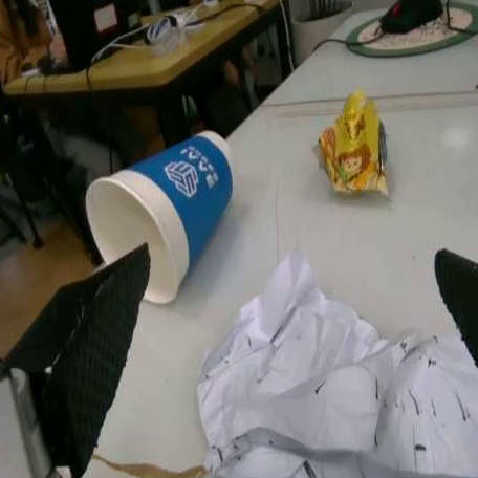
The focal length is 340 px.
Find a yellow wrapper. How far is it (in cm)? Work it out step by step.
Pixel: (353, 146)
Edge pixels: (317, 146), (384, 142)
Size in pixels = √((384 − 317)² + (146 − 142)²) = 67 px
Real size ≈ 5.7 cm
Distance = focal length × real size / size in pixels = 340 × 5.7 / 67 = 28.9 cm
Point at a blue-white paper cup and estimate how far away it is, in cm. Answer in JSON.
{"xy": [166, 214], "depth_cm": 23.7}
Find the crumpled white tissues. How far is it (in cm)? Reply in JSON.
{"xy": [333, 388], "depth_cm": 16.6}
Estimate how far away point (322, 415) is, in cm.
16.1
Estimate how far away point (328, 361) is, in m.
0.19
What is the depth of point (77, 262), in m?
1.86
